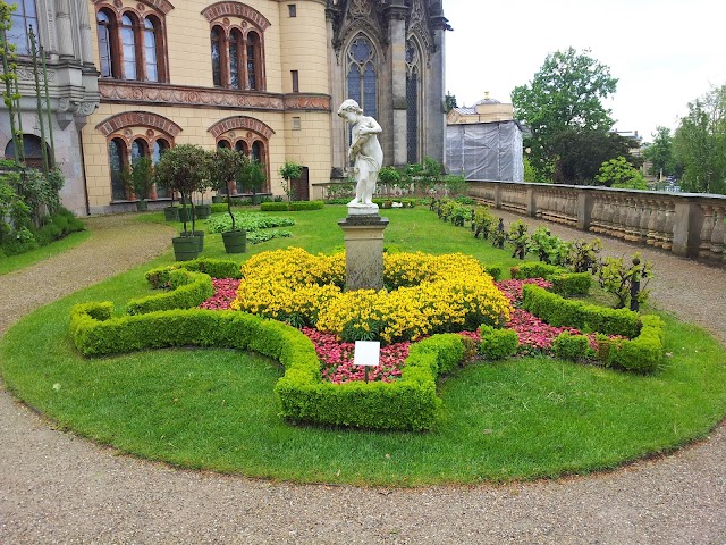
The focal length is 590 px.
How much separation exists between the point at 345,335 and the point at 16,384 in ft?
13.1

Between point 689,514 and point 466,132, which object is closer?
point 689,514

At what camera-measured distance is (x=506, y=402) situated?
610 cm

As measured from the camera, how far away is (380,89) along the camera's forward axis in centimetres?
3444

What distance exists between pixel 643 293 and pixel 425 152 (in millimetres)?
29560

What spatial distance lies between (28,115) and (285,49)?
14.0 m

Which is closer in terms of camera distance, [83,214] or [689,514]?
[689,514]

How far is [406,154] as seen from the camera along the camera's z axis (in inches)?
1399

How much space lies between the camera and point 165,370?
23.7 feet

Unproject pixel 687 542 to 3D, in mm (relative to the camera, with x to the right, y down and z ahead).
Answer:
(2168, 1797, 3936)

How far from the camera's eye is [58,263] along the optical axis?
1476 centimetres

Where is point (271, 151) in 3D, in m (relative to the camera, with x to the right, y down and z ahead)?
(-4.96, -6.56, 32.03)

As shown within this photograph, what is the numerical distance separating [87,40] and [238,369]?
21310 millimetres

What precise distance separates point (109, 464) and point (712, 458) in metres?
5.18

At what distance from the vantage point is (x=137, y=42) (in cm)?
2711

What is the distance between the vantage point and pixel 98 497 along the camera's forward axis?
4.60 meters

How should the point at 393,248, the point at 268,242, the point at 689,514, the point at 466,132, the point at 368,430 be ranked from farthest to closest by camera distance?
the point at 466,132
the point at 268,242
the point at 393,248
the point at 368,430
the point at 689,514

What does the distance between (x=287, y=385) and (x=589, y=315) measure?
4.43 m

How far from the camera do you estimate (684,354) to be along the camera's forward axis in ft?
23.7

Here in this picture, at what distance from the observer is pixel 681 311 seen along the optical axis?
908 centimetres

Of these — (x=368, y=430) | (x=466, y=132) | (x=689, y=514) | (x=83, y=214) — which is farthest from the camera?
(x=466, y=132)

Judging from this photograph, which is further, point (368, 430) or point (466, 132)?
point (466, 132)

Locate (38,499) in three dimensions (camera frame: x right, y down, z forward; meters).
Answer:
(-2.55, 1.78, 4.63)
